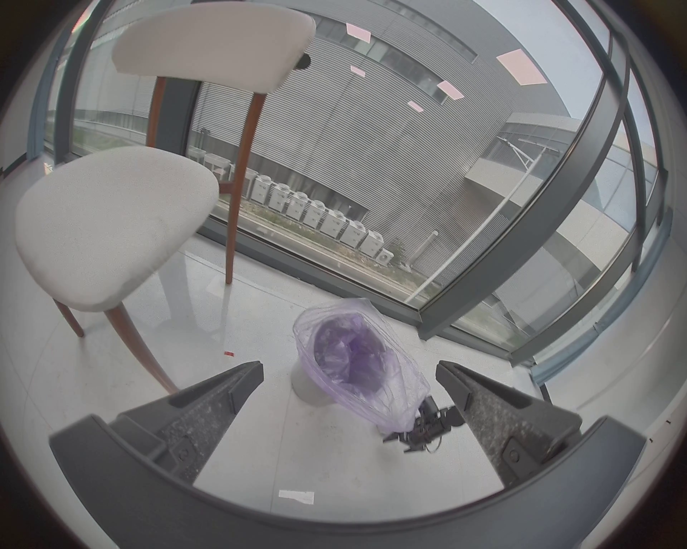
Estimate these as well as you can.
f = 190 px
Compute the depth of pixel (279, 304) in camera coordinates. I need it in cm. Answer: 69.4 cm or so.
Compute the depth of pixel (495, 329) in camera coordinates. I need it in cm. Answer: 116.8 cm or so.
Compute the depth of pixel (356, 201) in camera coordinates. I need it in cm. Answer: 66.6 cm or so.
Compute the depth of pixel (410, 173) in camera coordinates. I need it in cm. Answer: 59.0 cm or so.
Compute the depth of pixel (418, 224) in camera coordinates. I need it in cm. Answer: 70.9 cm or so.
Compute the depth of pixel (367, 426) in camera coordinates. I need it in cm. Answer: 51.5 cm or so.
